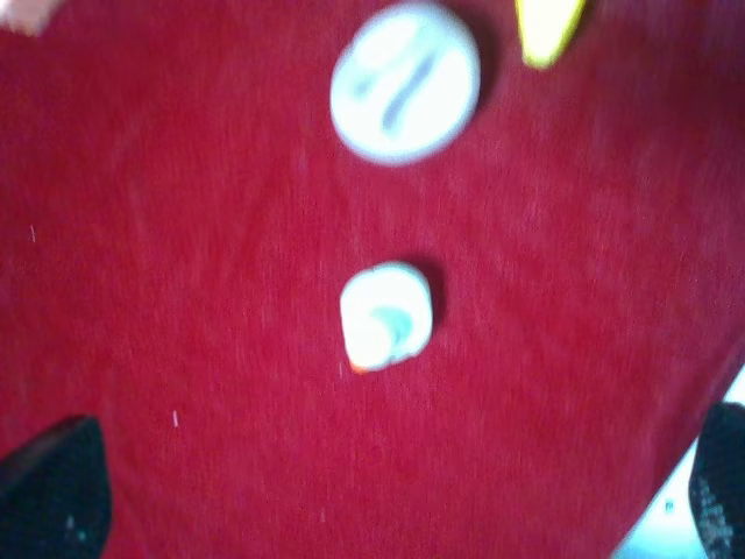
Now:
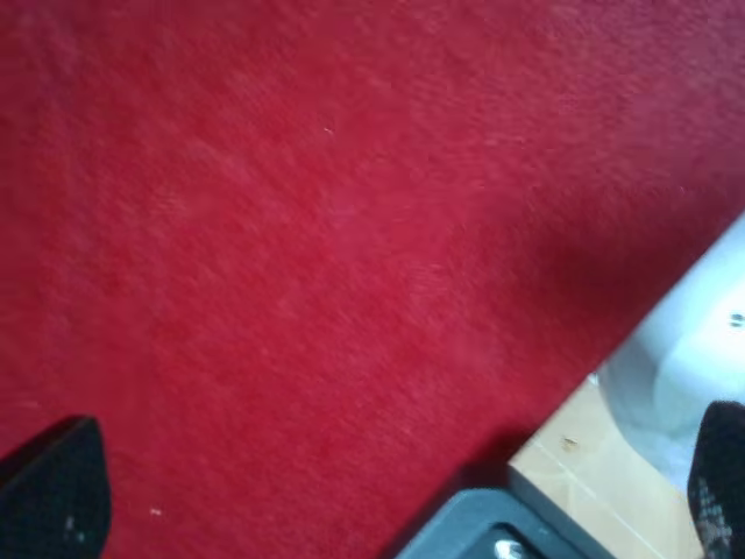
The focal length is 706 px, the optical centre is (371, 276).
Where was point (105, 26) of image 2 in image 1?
[147, 475]
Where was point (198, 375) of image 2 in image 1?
out of view
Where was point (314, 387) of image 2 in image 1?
out of view
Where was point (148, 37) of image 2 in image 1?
[178, 479]
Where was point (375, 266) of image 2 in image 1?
out of view
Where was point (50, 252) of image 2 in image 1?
out of view
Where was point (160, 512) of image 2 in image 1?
out of view
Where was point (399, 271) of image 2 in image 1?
out of view
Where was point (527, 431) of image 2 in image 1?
out of view
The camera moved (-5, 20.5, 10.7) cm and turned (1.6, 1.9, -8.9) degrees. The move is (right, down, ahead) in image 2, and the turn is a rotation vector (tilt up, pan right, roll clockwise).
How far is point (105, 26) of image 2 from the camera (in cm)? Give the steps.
In image 1: (147, 475)
Lens distortion: small
Without the rotation = (147, 475) rotated by (-1.6, -1.9, 8.9) degrees = (89, 459)
Parallax in y = 459 - 26 = 433 px
Pixels from centre = 459 - 276 = 183 px
Depth = (focal length · move down - pixels from centre · move ahead) / parallax = (706 · 20.5 - 183 · 10.7) / 433 = (14473 - 1958.1) / 433 = 12514.9 / 433 = 28.9 cm
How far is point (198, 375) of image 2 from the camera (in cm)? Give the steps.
In image 1: out of view, so can't triangulate
Depth ≈ 31.4 cm
